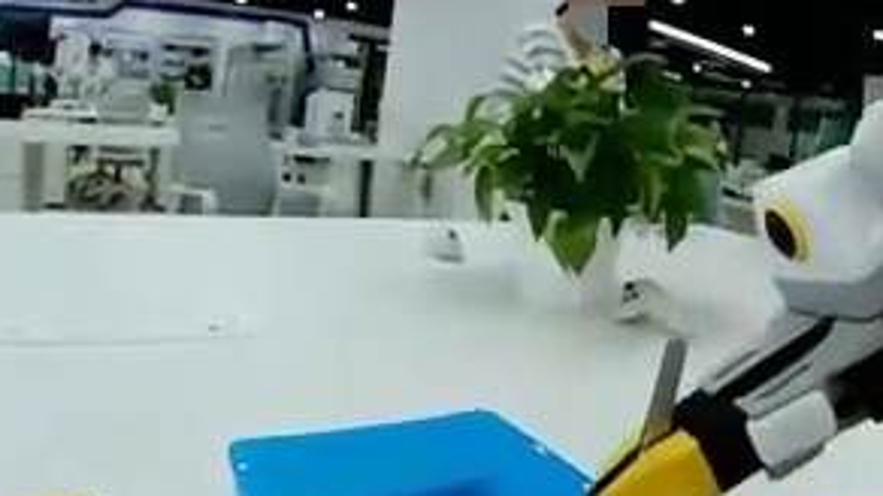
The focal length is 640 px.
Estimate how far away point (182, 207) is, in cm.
214.0
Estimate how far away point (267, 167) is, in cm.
243.7
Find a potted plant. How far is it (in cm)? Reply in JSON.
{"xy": [606, 146], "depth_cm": 73.3}
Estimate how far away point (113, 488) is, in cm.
31.3
